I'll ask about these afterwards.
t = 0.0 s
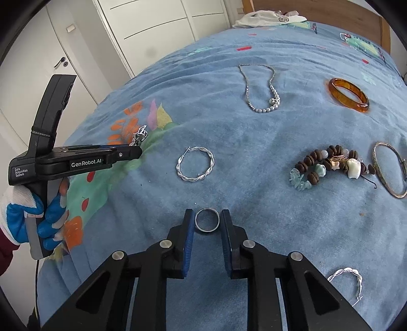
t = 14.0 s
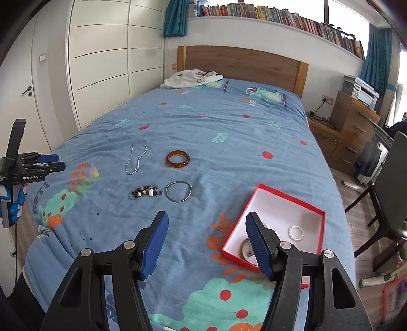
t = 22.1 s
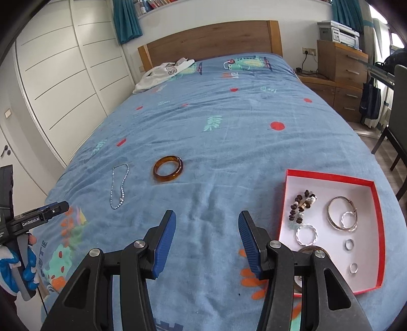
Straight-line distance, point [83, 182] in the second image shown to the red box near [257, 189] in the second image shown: 55.0 cm.
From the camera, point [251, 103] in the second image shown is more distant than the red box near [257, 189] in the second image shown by 67.5 cm.
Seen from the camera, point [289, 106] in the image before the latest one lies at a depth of 112.3 cm.
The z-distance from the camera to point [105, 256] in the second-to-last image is 6.7 cm.
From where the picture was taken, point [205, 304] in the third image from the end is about 8.0 cm away.
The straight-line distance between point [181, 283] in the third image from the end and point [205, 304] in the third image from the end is 2.4 cm.
